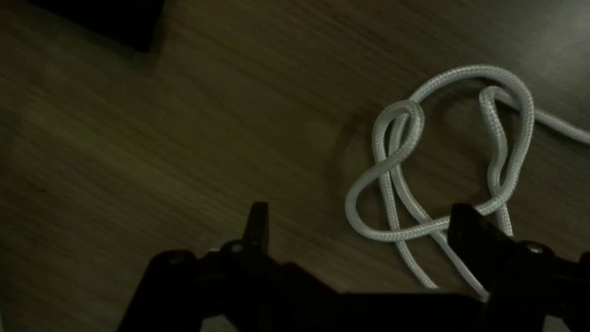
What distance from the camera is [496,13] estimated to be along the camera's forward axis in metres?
0.180

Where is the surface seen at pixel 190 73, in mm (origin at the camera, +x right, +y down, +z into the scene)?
(-60, -54, 193)

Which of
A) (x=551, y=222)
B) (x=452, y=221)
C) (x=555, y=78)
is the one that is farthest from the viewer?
(x=551, y=222)

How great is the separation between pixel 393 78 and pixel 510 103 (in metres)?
0.064

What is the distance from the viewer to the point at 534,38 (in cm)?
18.2

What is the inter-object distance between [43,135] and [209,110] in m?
0.102

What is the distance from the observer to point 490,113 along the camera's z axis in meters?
0.183

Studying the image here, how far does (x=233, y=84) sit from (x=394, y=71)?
3.60 inches

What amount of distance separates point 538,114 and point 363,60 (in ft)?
0.330

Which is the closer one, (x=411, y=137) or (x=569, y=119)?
(x=411, y=137)

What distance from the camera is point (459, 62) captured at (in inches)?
7.35

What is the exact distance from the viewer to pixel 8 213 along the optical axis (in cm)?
21.5

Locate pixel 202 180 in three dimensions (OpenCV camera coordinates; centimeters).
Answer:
(-5.8, 0.8, 20.9)

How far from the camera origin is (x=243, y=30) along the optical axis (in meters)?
0.186

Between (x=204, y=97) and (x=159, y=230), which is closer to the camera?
(x=204, y=97)

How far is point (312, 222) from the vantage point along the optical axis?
214 mm

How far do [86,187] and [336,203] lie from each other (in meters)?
0.156

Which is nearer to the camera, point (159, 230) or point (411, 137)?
point (411, 137)

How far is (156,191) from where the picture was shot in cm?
21.1

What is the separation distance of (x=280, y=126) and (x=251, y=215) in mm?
73

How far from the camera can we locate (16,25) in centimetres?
18.8

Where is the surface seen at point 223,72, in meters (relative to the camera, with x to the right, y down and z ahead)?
(-0.041, -0.055, 0.192)

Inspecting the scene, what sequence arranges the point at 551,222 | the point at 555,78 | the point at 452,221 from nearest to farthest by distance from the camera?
the point at 452,221
the point at 555,78
the point at 551,222
